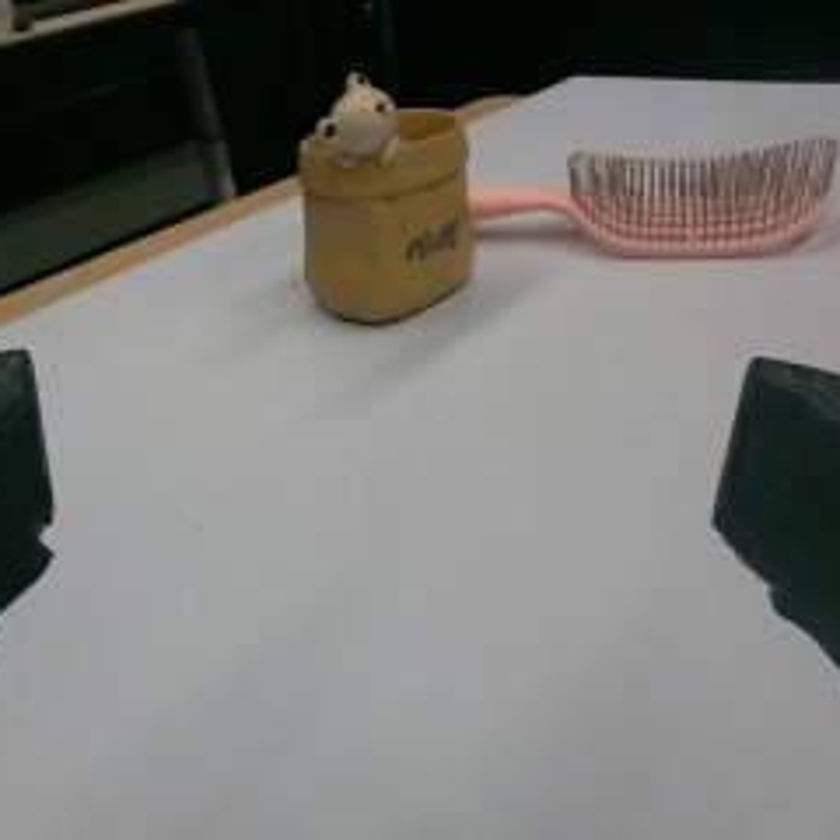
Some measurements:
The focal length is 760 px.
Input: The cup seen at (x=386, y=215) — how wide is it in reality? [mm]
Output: 76 mm.
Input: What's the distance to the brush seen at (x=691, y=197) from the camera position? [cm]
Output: 37.3 cm.
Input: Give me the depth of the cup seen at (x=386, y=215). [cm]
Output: 32.8 cm.
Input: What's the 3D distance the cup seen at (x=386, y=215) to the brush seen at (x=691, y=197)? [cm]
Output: 16.2 cm.
